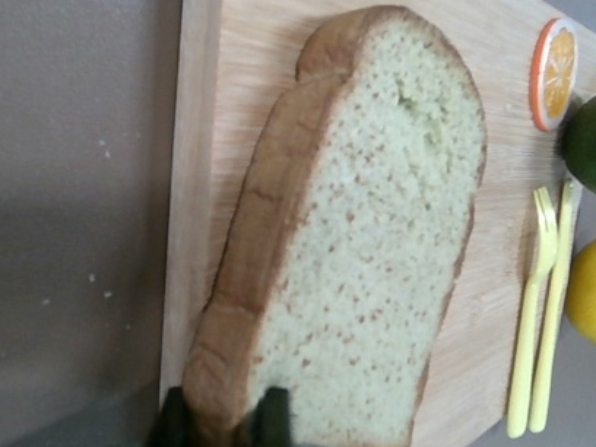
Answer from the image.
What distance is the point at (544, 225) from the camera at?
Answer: Around 12.7 inches
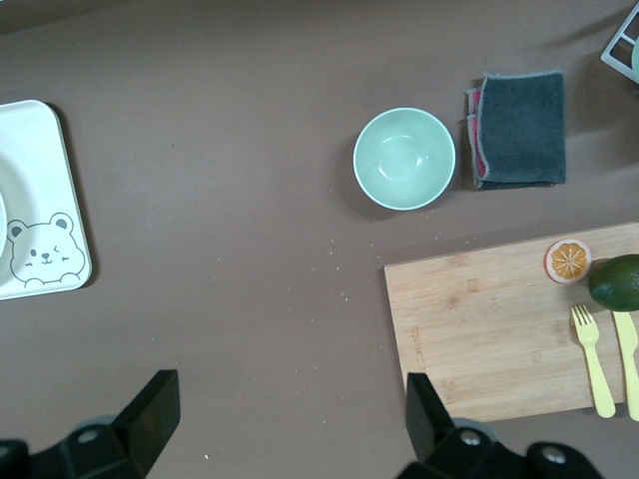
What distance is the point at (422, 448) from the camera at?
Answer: Around 4.8 inches
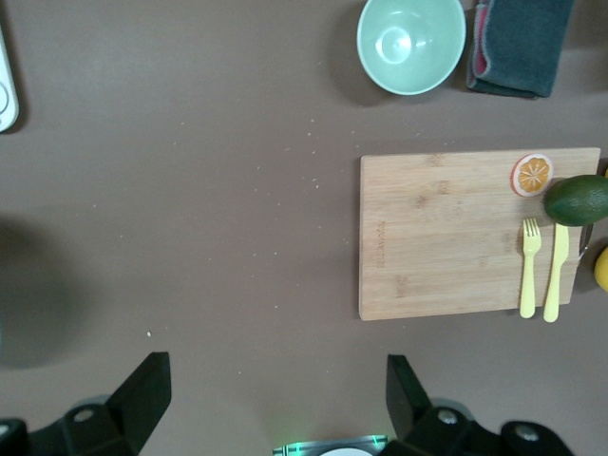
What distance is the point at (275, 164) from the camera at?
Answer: Around 19.0 inches
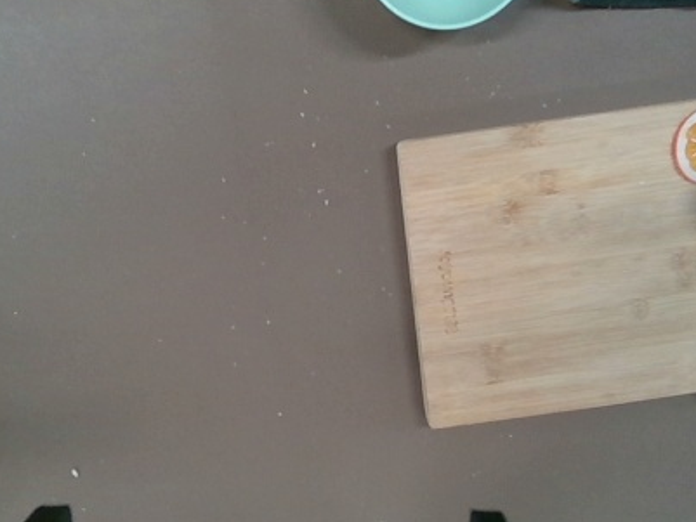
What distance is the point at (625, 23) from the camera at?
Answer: Around 20.0 inches
